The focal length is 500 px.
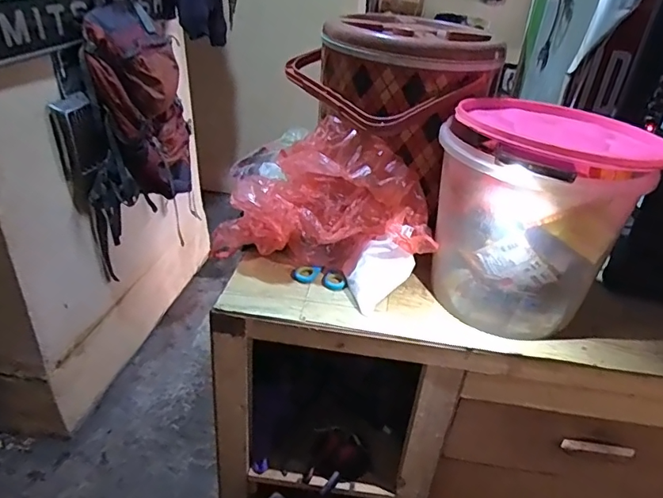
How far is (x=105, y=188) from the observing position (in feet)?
5.164

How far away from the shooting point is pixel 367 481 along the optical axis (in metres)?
0.820

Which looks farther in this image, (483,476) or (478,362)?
(483,476)

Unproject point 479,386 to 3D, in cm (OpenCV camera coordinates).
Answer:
(19.7, 18.3, 65.0)

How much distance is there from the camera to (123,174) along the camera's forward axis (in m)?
1.558

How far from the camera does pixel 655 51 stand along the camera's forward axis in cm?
72.8

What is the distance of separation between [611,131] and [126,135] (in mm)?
1318

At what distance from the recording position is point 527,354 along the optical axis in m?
0.611

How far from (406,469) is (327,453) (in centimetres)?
13.7

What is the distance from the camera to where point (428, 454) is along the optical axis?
0.726 metres

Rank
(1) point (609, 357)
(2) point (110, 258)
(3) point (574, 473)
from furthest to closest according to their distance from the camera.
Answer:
1. (2) point (110, 258)
2. (3) point (574, 473)
3. (1) point (609, 357)

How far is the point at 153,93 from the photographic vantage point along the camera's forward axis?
5.106ft

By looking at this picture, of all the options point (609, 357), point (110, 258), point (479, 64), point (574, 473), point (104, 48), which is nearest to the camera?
point (609, 357)

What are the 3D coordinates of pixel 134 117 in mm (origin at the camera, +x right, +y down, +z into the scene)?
(-588, -393, 1539)

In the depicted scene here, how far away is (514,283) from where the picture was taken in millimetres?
586

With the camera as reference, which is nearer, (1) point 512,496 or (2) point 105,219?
(1) point 512,496

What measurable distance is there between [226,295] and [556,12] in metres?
1.149

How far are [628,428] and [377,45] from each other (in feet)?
2.129

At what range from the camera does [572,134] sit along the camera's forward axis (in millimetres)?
600

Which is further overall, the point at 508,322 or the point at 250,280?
the point at 250,280

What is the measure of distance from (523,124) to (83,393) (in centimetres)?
168.8

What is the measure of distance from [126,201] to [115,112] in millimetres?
272

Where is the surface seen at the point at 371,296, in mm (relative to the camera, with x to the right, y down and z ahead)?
(55, 64, 670)
